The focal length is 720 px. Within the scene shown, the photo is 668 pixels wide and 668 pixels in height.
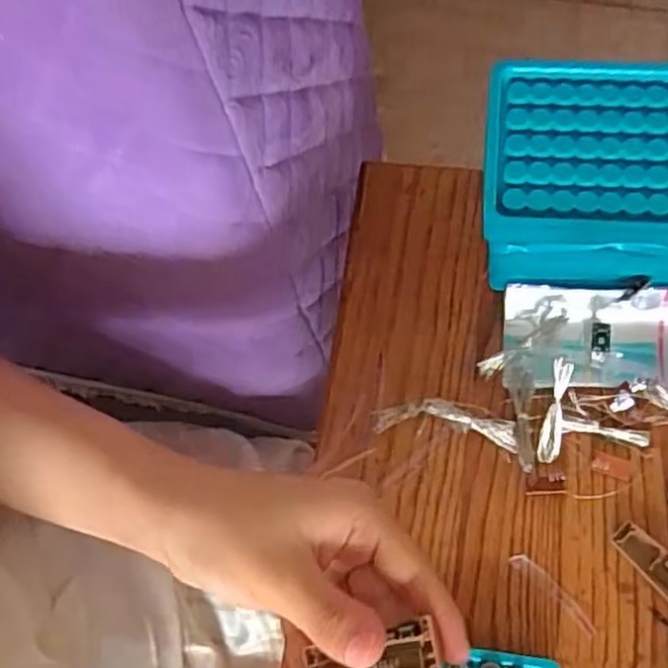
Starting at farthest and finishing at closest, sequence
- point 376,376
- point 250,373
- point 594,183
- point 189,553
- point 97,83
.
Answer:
1. point 250,373
2. point 376,376
3. point 594,183
4. point 97,83
5. point 189,553

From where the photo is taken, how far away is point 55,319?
449mm

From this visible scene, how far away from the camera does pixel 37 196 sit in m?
0.361

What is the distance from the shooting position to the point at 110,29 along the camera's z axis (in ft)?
0.914

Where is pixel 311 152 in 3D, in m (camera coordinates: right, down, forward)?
(-0.008, -0.092, 0.411)

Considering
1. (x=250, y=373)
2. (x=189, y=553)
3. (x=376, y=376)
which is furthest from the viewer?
(x=250, y=373)

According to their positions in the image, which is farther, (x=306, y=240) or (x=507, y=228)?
(x=306, y=240)

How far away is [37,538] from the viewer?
0.369 m

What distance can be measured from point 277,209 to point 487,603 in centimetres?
22.6

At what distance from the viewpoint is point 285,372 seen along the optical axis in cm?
47.1

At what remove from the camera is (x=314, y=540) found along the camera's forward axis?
259 mm

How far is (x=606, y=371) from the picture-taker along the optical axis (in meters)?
0.383

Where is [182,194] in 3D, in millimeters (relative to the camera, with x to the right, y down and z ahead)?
(-62, -57, 340)

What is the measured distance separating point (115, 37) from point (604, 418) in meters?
0.274

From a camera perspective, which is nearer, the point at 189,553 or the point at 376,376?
the point at 189,553

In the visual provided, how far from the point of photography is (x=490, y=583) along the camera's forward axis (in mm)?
355

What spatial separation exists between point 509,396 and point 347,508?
163mm

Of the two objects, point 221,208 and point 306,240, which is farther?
point 306,240

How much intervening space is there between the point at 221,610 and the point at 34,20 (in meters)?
0.294

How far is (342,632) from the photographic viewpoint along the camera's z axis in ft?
0.778

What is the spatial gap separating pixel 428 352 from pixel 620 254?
4.67 inches

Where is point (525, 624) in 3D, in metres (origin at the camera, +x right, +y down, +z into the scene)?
(0.098, 0.149, 0.343)

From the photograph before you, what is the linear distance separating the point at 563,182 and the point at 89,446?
0.793 ft
